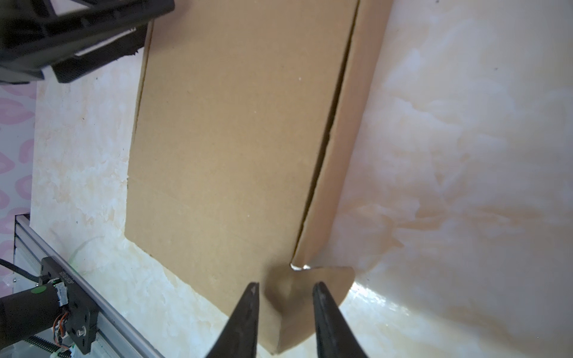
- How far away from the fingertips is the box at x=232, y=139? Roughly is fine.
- The gap from the gripper tips to the box at x=232, y=139 is around 0.08m.
